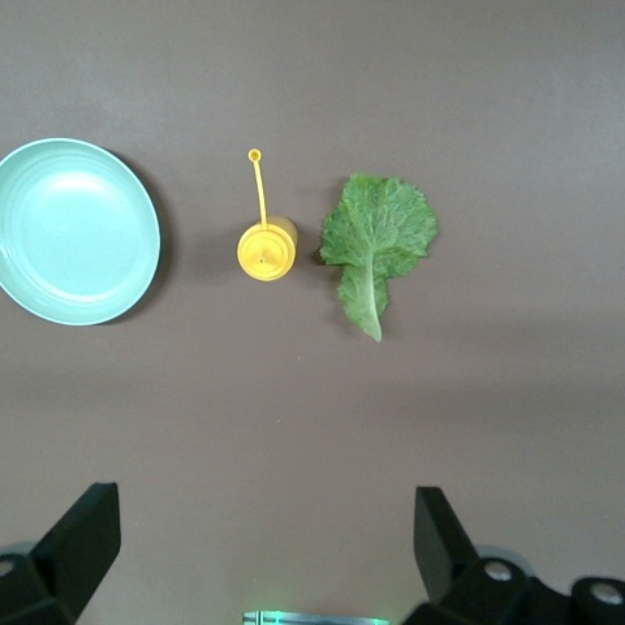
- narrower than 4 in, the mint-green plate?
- No.
